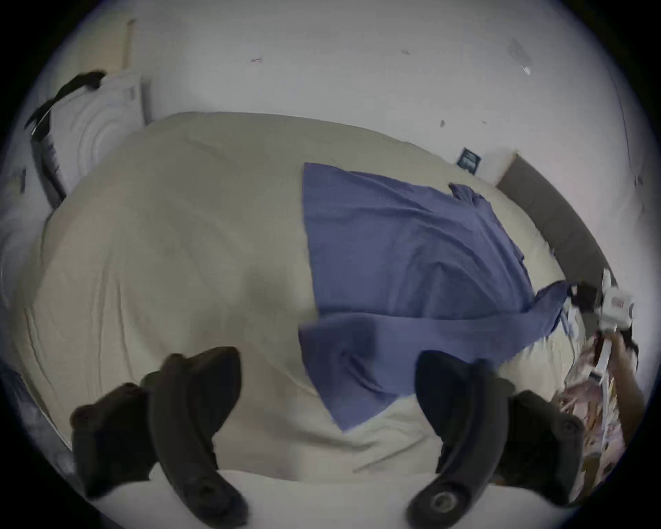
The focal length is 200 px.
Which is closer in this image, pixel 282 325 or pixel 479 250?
pixel 282 325

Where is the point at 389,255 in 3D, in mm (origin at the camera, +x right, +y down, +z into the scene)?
(79, -13, 257)

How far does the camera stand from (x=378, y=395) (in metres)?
0.150

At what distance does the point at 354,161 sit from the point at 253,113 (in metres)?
0.596

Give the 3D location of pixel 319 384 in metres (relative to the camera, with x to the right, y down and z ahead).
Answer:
(-0.009, 0.102, 0.147)

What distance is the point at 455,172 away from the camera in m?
0.726

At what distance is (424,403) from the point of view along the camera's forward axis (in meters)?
0.074

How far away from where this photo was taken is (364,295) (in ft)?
0.697

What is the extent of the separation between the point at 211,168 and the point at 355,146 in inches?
16.81

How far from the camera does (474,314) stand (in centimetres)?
23.0

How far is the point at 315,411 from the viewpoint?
0.135 meters

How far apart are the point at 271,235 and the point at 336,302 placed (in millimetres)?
115

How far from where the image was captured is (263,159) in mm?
349

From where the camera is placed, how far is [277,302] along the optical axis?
0.610 feet

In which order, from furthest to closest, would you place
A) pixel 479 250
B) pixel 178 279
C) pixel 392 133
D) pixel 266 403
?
pixel 392 133 → pixel 479 250 → pixel 178 279 → pixel 266 403

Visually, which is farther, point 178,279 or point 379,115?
point 379,115

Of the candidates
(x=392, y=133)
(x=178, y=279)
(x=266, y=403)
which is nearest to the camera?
(x=266, y=403)

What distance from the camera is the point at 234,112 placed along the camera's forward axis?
681 mm

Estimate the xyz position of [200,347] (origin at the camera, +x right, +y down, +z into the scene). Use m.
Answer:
(-0.117, 0.074, 0.140)

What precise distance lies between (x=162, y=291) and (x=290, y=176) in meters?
0.276

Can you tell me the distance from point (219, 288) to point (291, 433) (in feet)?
0.497

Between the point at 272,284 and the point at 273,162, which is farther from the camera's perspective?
the point at 273,162

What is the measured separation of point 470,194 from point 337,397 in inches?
25.36
